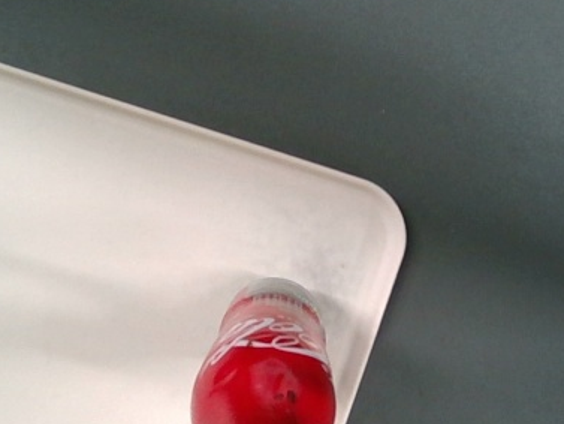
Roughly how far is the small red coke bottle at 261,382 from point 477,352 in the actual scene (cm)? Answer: Around 21.4 cm.
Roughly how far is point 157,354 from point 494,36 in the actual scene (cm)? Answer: Around 27.2 cm.
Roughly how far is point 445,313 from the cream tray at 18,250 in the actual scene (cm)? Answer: Around 25.9 cm.
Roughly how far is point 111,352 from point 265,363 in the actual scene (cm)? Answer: Around 19.7 cm.
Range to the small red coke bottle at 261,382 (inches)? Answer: It's 6.7 in away.
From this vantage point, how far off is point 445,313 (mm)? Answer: Depth: 341 mm.
